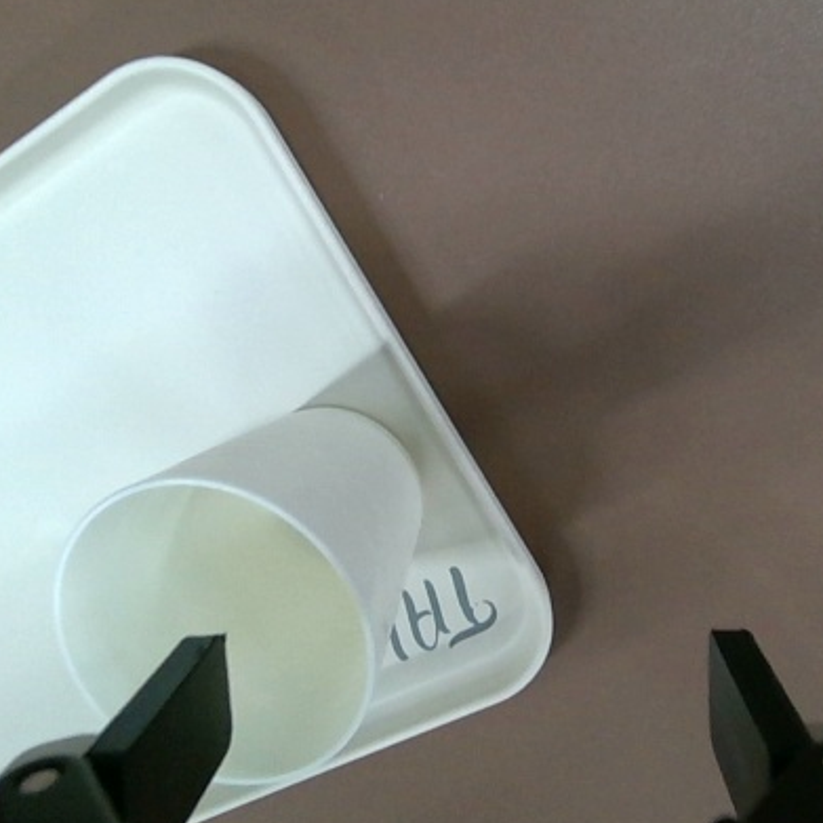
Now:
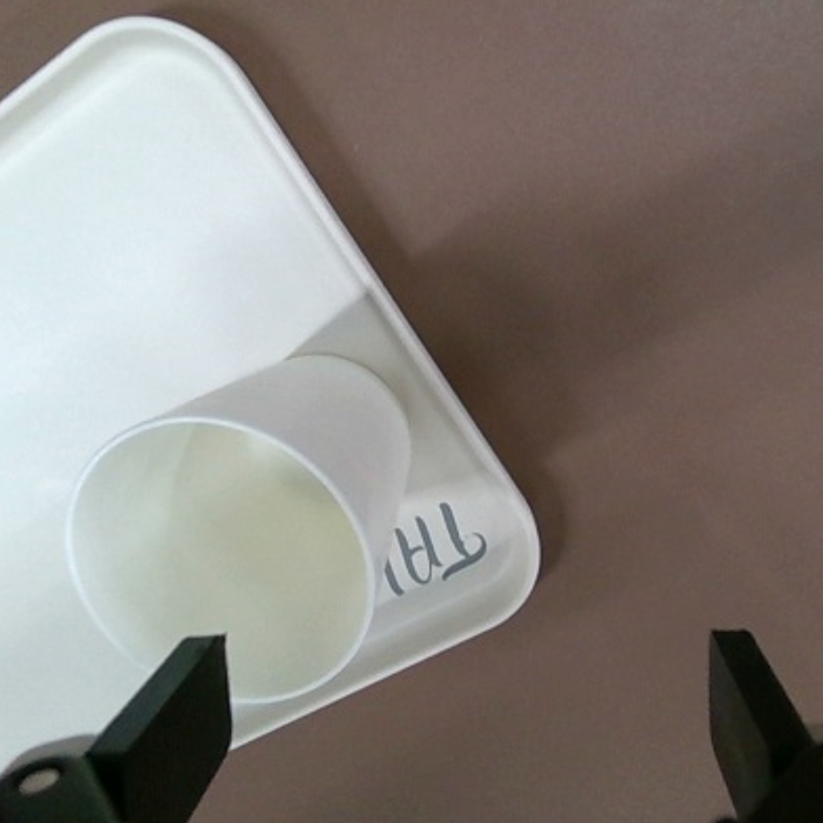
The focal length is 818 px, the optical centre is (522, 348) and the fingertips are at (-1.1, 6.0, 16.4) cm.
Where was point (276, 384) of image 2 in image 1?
[284, 440]
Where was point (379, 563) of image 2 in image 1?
[382, 640]
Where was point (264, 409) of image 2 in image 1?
[268, 470]
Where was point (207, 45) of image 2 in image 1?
[234, 87]
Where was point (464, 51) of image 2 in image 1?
[497, 103]
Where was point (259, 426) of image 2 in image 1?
[261, 491]
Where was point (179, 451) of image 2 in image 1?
[178, 509]
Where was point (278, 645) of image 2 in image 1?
[275, 718]
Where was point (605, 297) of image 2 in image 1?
[628, 356]
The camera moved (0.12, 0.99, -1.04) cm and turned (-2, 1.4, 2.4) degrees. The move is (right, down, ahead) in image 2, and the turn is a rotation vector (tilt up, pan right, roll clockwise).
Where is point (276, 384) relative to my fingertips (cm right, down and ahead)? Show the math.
Match in image 1: (284, 440)
Lens distortion: small
With the camera's turn undone = (284, 440) rotated by (2, -1.4, -2.4) degrees = (267, 422)
Shift in y = 422 - 384 = 38 px
Pixels from centre = 422 - 348 = 74 px
Depth = (focal length * move down - pixels from centre * move ahead) / shift = (818 * 0.99 - 74 * (-1.04)) / 38 = (809.82 - (-76.96)) / 38 = 886.78 / 38 = 23.3 cm
Right of the camera = (x - centre x) * depth / focal length = (276 - 522) * 23.3 / 818 = -7.0 cm
Down from the camera = (y - centre y) * depth / focal length = (384 - 348) * 23.3 / 818 = 1.0 cm
Offset = (right, down, depth) - fingertips = (-7.0, 1.0, 23.3) - (-1.1, 6.0, 16.4) = (-5.9, -5.0, 6.9) cm
Between the fingers? no
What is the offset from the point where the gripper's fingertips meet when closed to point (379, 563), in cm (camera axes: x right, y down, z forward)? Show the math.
Match in image 1: (382, 640)
Lens distortion: small
With the camera's turn undone = (382, 640) rotated by (2, -1.4, -2.4) degrees = (375, 615)
Shift in y = 615 - 563 = 52 px
Pixels from centre = 615 - 348 = 267 px
Depth = (focal length * move down - pixels from centre * move ahead) / shift = (818 * 0.99 - 267 * (-1.04)) / 52 = (809.82 - (-277.68)) / 52 = 1087.5 / 52 = 20.9 cm
Right of the camera = (x - centre x) * depth / focal length = (379 - 522) * 20.9 / 818 = -3.7 cm
Down from the camera = (y - centre y) * depth / focal length = (563 - 348) * 20.9 / 818 = 5.5 cm
Offset = (right, down, depth) - fingertips = (-3.7, 5.5, 20.9) - (-1.1, 6.0, 16.4) = (-2.6, -0.5, 4.5) cm
Between the fingers? no
